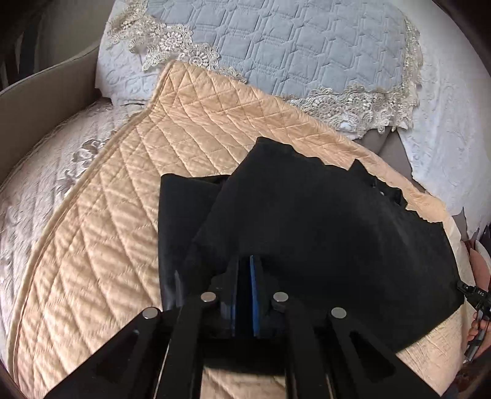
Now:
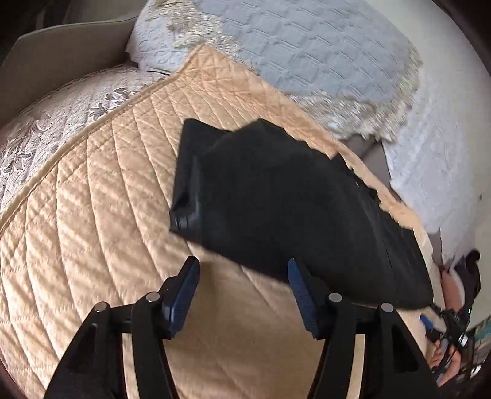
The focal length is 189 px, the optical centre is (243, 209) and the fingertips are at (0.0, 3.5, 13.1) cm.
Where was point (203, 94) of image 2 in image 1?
[185, 125]
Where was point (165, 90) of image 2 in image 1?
[137, 132]
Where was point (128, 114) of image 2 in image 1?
[94, 183]
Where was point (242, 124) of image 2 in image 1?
[240, 154]
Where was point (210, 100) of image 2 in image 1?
[195, 130]
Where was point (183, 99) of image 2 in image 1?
[160, 140]
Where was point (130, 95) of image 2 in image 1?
[99, 148]
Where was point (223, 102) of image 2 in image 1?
[212, 128]
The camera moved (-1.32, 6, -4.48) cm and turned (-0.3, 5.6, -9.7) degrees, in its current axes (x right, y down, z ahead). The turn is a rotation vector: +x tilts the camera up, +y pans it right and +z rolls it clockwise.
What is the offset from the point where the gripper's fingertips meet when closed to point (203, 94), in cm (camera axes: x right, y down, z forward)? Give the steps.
Same point in image 1: (185, 125)
Lens distortion: too large to triangulate
Depth by eye ≈ 26.2 cm
Right of the camera ≈ -6.5 cm
Down from the camera ≈ -18.7 cm
From the fingertips = (right, down, depth) − fingertips = (-6.5, -18.7, 26.2) − (0.0, 3.5, 13.1) = (-6.5, -22.2, 13.1) cm
Is that point where the fingertips would close? no
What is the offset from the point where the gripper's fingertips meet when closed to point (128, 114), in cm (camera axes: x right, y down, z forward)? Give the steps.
Same point in image 1: (94, 183)
Lens distortion: noticeable, but triangulation still works here
Without the rotation = (94, 183) rotated by (0.3, -5.6, 9.7) degrees = (69, 151)
Disparity in x = 69 − 128 = -59 px
Pixels from centre = 69 − 243 = -174 px
Depth = (focal length × move right − pixels from centre × move ahead) / disparity = (189 × (-1.32) − (-174) × (-4.48)) / (-59) = (-249.48 − 779.52) / (-59) = -1029 / (-59) = 17.4 cm
Right of the camera ≈ -13.8 cm
Down from the camera ≈ -11.4 cm
From the fingertips = (right, down, depth) − fingertips = (-13.8, -11.4, 17.4) − (0.0, 3.5, 13.1) = (-13.8, -14.9, 4.3) cm
Is that point where the fingertips would close? no
